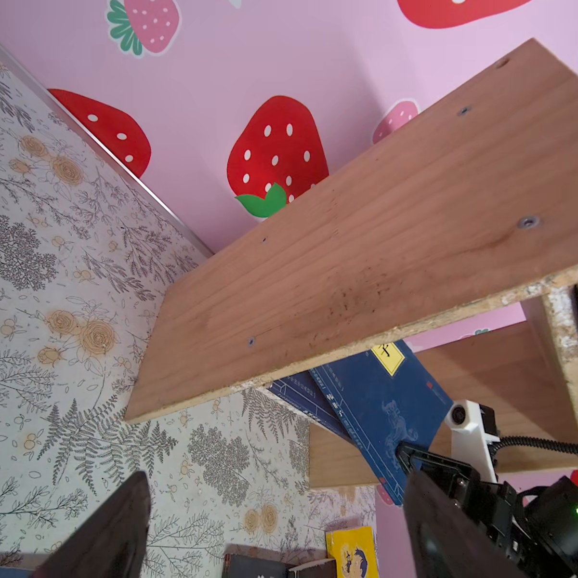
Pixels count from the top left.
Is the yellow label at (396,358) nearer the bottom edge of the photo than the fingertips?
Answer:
No.
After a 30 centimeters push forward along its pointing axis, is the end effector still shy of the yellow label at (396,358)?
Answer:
No.
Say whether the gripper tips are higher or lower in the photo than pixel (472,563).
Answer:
The gripper tips are higher in the photo.
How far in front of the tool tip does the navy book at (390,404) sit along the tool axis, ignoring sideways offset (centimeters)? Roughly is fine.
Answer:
20 centimeters.
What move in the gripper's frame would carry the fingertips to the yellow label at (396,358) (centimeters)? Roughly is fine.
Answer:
Shift 13 centimeters to the right, 13 centimeters down and 23 centimeters forward.
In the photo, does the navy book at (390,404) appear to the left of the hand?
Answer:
No.
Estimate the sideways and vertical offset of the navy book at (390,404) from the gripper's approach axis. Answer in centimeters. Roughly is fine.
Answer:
To center the navy book at (390,404) on the tool axis, the gripper moves 12 centimeters to the right and 16 centimeters down.
